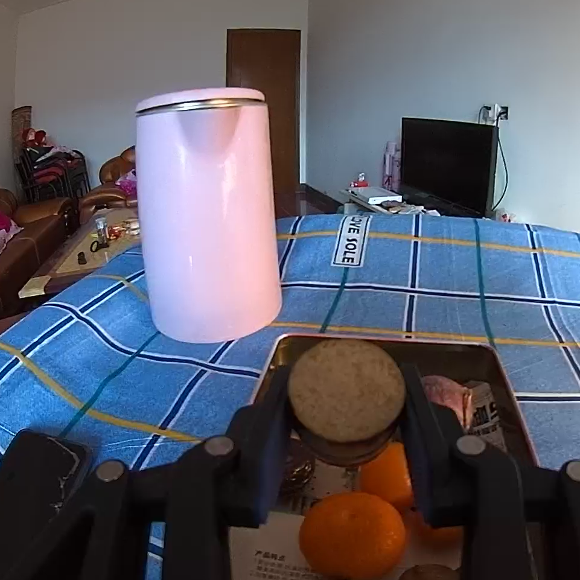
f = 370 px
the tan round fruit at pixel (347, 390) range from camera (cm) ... 9.8
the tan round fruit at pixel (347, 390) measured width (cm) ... 3.3
